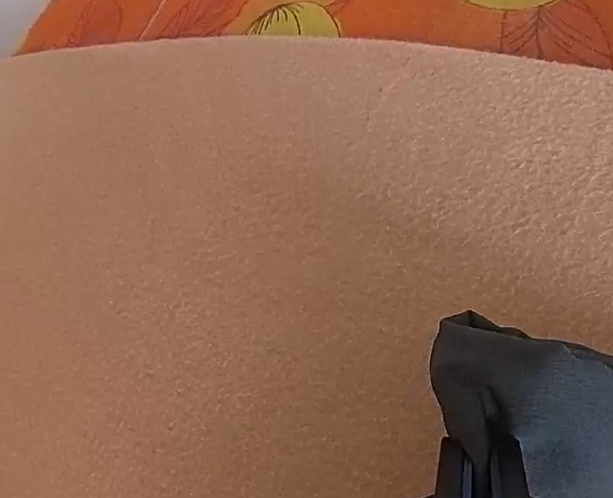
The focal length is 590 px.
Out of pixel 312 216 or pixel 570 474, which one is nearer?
pixel 570 474

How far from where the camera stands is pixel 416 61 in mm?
217

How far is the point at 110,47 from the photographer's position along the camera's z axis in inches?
13.11

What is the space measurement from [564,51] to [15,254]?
0.28 m

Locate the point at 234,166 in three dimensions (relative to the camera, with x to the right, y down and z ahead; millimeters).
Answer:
(-30, -33, 235)

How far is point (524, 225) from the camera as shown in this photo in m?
0.17

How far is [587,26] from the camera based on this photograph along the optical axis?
0.646ft

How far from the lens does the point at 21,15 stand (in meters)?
0.58

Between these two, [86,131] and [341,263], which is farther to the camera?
[86,131]

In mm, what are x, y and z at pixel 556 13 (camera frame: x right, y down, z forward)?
(93, -96, 205)

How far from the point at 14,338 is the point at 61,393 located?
0.05 meters

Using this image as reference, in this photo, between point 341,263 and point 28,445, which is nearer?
point 341,263

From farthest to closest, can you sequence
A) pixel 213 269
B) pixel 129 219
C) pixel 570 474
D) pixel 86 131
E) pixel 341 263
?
pixel 86 131
pixel 129 219
pixel 213 269
pixel 341 263
pixel 570 474

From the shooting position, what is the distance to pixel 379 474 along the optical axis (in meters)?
0.16

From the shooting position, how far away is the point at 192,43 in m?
0.29

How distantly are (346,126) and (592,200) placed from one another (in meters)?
0.10

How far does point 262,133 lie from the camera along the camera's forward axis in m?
0.24

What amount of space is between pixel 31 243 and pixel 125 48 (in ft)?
0.40

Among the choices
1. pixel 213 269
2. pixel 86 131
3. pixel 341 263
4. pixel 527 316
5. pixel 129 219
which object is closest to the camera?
pixel 527 316

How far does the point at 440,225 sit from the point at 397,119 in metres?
0.05

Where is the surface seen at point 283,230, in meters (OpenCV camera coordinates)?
(-0.008, -0.007, 0.211)

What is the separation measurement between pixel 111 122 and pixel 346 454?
0.21 meters

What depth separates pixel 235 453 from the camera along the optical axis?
183mm
